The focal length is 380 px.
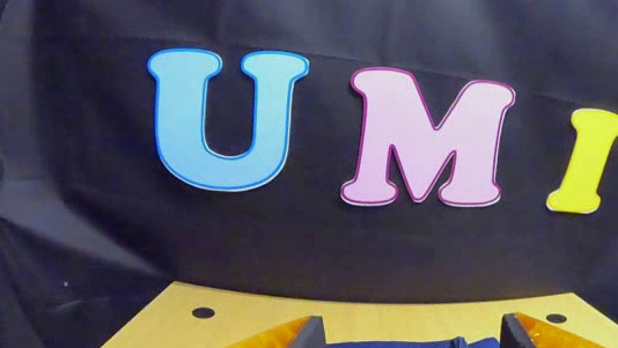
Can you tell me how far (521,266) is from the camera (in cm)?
78.9

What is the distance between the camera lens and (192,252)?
88.0cm

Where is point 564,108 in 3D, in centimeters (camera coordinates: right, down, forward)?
(58.2, -17.3, 69.4)

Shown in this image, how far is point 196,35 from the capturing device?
768 mm

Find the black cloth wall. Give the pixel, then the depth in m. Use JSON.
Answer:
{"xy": [392, 238], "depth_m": 0.806}

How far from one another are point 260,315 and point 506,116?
2.537 feet

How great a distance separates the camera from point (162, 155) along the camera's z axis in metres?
0.83

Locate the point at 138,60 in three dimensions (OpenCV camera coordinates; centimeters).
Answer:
(-43.3, -29.1, 79.7)

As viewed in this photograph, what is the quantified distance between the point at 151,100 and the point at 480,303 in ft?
3.25

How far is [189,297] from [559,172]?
3.236 ft

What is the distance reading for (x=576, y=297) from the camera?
30.91 inches

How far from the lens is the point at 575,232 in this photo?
74.6cm

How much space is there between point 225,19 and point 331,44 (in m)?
0.26

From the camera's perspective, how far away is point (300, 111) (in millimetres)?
778

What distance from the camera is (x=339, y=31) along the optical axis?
0.73 metres
